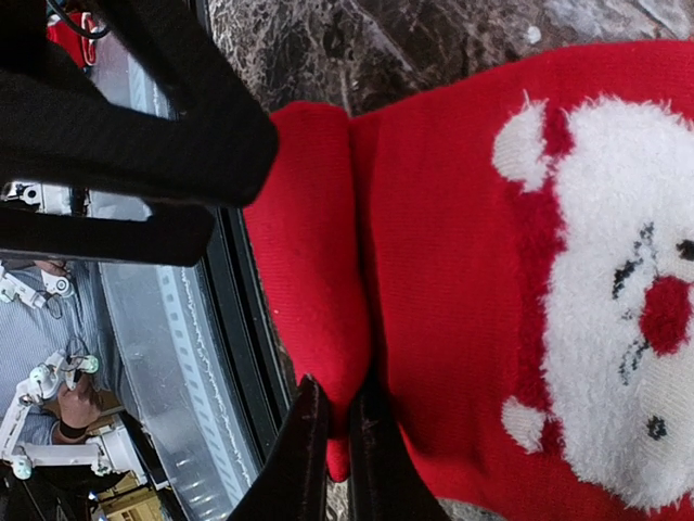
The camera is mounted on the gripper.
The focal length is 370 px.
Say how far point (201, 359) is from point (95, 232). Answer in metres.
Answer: Approximately 0.125 metres.
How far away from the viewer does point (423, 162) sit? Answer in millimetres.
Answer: Approximately 65 millimetres.
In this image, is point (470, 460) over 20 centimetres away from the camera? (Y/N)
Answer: N.
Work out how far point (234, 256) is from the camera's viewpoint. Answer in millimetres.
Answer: Approximately 141 millimetres.
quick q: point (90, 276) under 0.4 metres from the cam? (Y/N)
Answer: N.
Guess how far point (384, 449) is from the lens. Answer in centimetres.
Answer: Approximately 5.2 centimetres.
